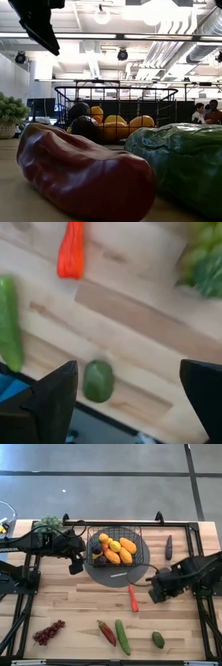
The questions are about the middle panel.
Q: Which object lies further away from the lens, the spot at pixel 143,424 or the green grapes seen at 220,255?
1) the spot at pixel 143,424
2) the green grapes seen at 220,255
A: 1
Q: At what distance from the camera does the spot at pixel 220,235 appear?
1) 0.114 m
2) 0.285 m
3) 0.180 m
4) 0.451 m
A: 3
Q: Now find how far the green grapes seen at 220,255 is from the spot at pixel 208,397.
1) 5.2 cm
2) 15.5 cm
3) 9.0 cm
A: 2
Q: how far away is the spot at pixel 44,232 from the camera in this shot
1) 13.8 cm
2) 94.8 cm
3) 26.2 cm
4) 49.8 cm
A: 3
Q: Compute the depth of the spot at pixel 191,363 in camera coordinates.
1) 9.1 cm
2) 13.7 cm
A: 1
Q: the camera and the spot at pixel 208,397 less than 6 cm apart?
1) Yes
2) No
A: 2
